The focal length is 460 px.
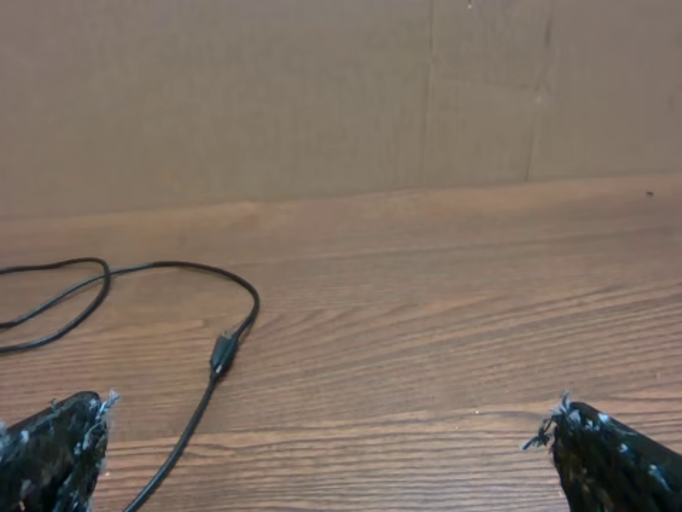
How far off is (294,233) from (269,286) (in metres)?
0.108

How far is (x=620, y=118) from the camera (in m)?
0.611

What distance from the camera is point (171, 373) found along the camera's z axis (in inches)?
13.55

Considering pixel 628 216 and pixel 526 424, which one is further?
pixel 628 216

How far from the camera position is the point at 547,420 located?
0.294 m

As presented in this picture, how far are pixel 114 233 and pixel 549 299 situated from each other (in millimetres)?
484

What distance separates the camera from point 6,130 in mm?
560

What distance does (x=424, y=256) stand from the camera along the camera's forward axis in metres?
0.476

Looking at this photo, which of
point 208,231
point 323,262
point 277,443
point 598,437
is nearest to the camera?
point 598,437

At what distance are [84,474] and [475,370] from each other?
290 millimetres

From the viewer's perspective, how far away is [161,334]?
15.08 inches

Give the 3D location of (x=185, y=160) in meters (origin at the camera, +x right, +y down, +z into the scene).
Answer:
(-0.201, -0.124, 0.592)

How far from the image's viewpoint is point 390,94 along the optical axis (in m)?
0.574

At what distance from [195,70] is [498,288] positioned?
1.378 feet

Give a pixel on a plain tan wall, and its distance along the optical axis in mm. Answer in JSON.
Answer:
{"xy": [309, 86], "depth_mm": 562}

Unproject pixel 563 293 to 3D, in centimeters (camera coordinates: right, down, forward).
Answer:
(19.7, 3.3, 40.9)

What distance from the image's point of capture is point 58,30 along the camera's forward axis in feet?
1.683

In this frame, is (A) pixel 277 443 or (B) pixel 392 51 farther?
(B) pixel 392 51
